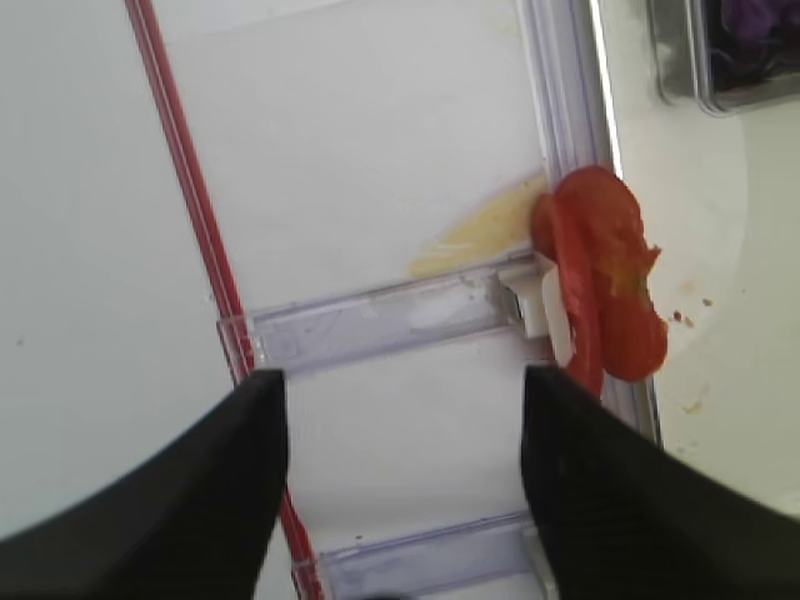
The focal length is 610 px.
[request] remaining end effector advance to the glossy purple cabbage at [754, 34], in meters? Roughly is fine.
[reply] That'd be 0.16 m.
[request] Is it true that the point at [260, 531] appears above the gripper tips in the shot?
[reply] No.
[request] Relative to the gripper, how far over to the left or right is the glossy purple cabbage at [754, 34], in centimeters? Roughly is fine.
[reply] 14 cm right, approximately.
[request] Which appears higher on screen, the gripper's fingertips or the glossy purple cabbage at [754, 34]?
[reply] The glossy purple cabbage at [754, 34] is higher in the image.
